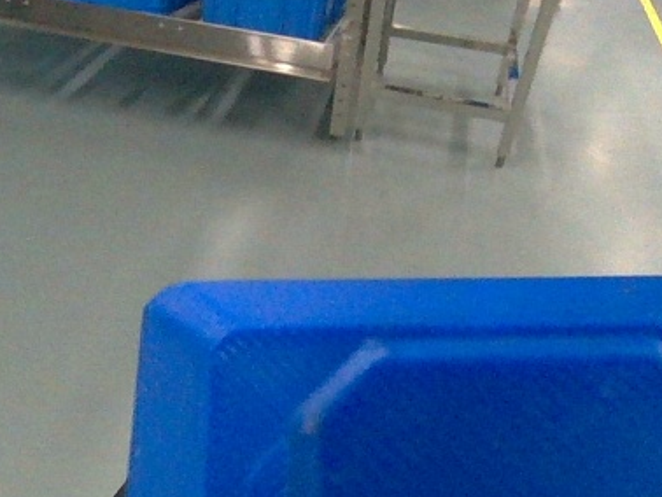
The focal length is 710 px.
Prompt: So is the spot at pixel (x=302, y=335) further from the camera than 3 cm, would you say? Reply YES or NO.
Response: YES

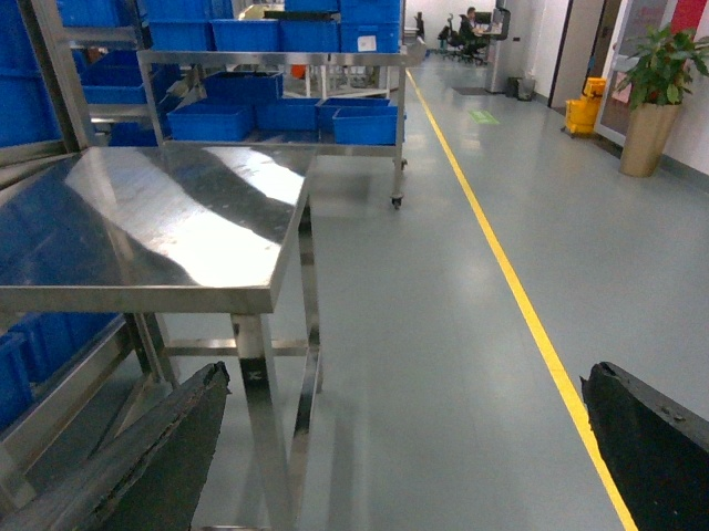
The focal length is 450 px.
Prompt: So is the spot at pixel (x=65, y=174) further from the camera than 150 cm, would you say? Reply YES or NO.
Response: NO

